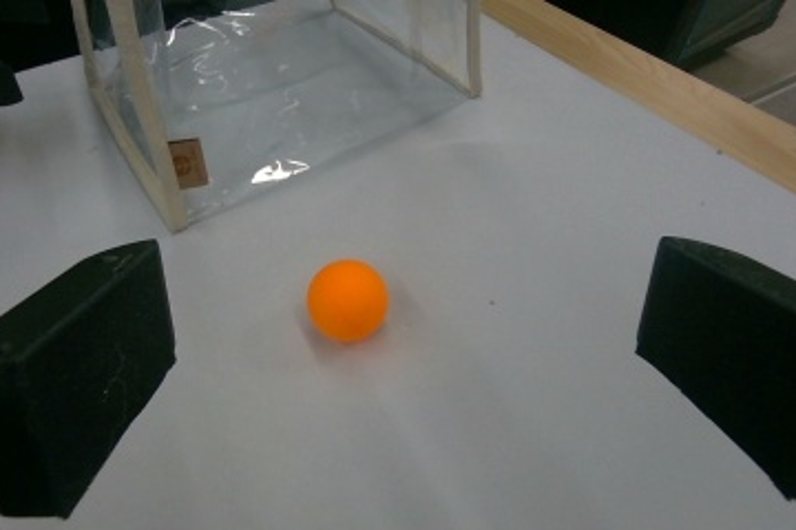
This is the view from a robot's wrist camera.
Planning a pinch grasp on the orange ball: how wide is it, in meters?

0.04 metres

